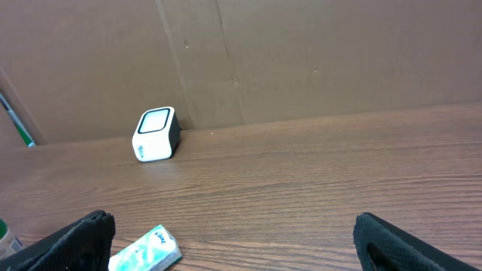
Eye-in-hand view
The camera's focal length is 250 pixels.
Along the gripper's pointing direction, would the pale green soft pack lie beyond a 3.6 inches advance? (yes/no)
yes
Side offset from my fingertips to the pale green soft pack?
4.1 inches to the left
